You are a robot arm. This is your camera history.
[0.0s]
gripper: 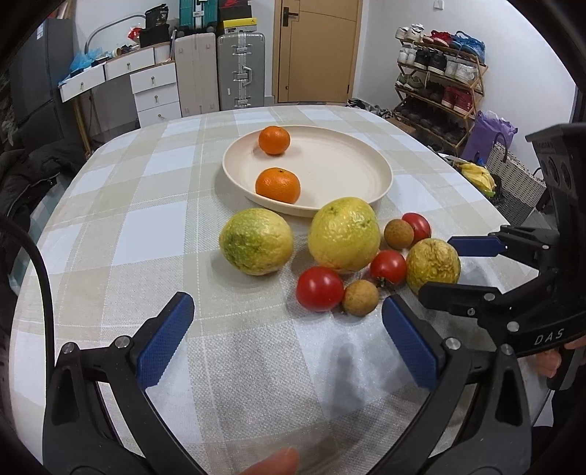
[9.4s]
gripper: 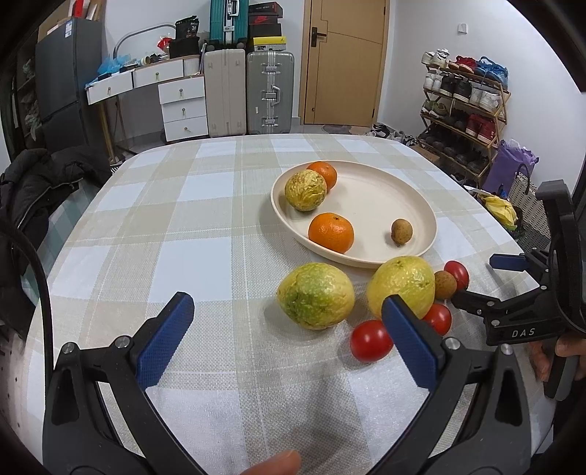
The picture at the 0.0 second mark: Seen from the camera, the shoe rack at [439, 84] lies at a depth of 50.0 inches.
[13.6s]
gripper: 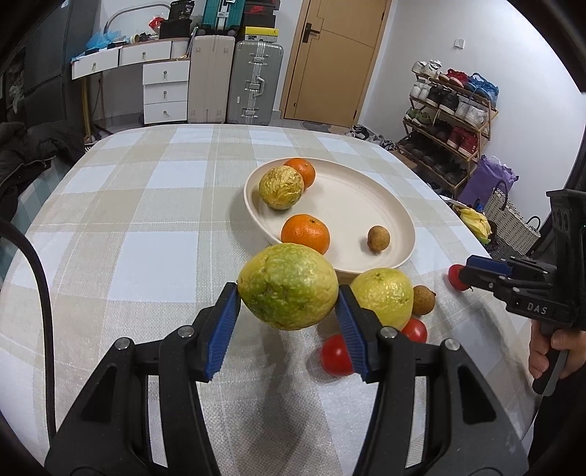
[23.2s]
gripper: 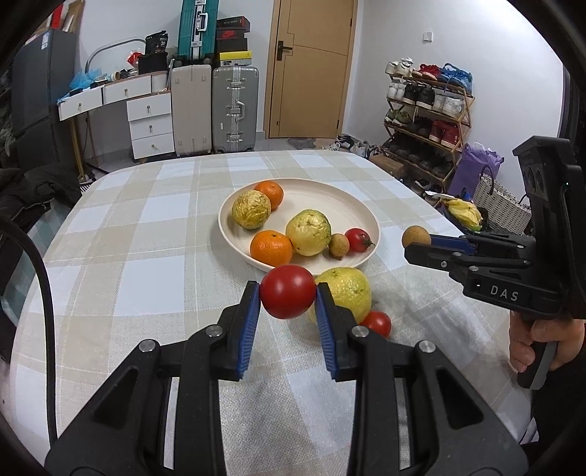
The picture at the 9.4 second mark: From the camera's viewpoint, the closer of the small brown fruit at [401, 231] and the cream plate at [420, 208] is the small brown fruit.
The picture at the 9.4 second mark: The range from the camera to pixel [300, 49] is 88.8 inches.
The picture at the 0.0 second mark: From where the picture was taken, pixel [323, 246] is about 6.6 inches away.
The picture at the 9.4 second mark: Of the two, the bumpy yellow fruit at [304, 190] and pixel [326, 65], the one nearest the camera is the bumpy yellow fruit at [304, 190].
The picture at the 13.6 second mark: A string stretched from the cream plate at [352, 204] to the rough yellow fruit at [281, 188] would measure 4.9 inches.
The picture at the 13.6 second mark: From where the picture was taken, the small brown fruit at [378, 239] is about 9.4 inches away.
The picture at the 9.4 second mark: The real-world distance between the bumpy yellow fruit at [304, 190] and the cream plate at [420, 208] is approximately 7.0 inches.
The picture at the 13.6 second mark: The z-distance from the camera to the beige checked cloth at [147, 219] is 8.9 inches.
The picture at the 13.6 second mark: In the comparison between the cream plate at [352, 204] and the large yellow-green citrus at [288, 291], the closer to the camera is the large yellow-green citrus.
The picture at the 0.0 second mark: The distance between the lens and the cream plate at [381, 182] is 10.9 inches.
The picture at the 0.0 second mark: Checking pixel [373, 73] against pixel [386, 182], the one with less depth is pixel [386, 182].
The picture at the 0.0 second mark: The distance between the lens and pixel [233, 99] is 70.7 inches.
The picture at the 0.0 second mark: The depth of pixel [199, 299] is 6.7 inches.
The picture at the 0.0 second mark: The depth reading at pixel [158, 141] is 15.4 inches.
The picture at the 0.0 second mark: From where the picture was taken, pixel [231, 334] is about 6.0 inches away.
